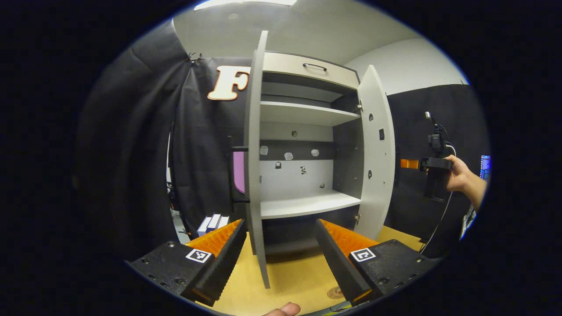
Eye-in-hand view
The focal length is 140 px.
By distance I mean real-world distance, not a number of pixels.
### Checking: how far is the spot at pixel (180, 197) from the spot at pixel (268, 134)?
64.1 centimetres.

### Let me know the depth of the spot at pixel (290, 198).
64.7 centimetres.

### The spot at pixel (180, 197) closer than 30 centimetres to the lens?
No.

